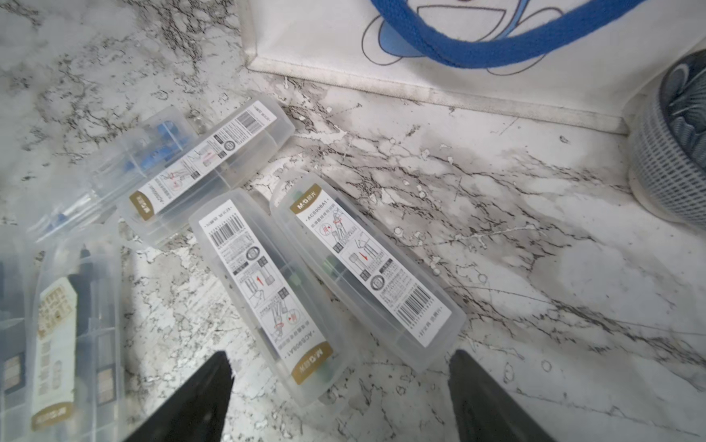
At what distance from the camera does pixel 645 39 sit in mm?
174

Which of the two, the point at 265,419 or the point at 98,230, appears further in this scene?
the point at 98,230

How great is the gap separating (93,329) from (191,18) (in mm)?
276

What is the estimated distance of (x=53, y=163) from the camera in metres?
0.204

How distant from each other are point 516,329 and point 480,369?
0.333 feet

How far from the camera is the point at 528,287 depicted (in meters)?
0.179

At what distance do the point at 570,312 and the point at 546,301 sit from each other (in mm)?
14

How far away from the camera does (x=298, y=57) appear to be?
226mm

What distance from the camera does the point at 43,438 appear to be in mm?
129

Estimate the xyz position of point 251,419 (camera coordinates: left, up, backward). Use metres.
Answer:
(0.058, -0.103, -0.151)

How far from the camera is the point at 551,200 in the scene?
0.656 feet

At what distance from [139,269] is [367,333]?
15.8 cm

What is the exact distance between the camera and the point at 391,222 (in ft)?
0.633

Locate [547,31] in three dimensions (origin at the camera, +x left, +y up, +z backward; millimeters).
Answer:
(-96, 88, -139)

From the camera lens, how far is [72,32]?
0.255m

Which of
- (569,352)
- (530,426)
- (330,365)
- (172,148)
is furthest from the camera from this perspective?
(172,148)

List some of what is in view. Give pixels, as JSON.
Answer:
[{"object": "small blue patterned bowl", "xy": [690, 149]}]

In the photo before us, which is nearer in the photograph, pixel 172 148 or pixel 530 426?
pixel 530 426
